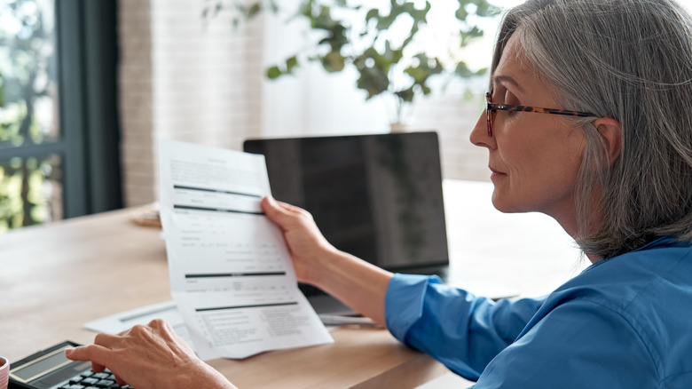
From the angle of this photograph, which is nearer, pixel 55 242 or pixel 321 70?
pixel 55 242

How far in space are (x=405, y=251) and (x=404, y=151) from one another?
21cm

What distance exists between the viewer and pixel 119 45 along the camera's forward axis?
3.48 metres

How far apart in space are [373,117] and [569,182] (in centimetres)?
272

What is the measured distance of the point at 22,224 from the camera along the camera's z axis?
132 inches

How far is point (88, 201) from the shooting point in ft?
11.6

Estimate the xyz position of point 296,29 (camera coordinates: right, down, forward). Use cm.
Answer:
(-24, -82, 371)

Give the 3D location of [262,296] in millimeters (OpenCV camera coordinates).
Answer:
(-135, 163, 1204)

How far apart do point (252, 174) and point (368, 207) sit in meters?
0.31

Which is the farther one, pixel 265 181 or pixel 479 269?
pixel 479 269

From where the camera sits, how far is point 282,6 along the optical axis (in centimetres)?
366

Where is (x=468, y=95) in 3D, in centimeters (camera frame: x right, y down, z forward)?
(36, -29, 221)

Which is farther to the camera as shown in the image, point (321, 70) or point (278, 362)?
point (321, 70)

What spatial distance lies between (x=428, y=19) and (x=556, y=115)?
0.99m

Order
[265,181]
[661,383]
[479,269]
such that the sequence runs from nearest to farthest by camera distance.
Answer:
[661,383] < [265,181] < [479,269]

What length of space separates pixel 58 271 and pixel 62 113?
2.04m

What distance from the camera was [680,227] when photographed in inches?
34.0

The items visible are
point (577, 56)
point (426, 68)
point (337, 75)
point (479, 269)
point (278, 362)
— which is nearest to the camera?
point (577, 56)

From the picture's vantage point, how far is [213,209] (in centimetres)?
121

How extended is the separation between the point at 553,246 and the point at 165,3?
7.55ft

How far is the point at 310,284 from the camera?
1.38 meters

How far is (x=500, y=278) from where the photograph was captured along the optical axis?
1.53m

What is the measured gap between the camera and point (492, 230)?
1.96 meters
